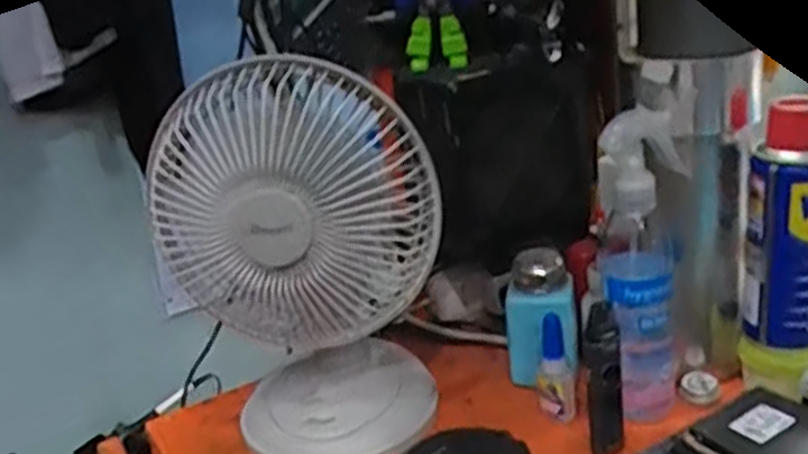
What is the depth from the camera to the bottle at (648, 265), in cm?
55.4
